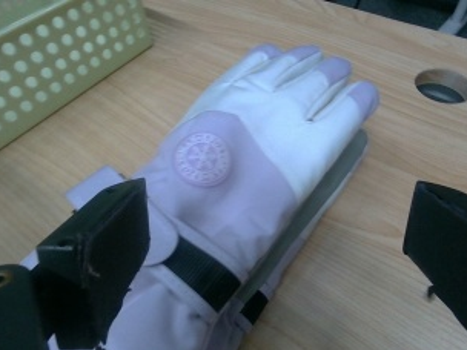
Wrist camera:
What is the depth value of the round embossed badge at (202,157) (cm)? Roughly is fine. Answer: about 17 cm
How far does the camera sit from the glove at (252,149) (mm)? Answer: about 174 mm
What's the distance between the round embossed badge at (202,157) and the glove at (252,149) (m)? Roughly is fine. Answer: about 0.03 m
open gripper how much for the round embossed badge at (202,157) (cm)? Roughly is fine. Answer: about 3 cm
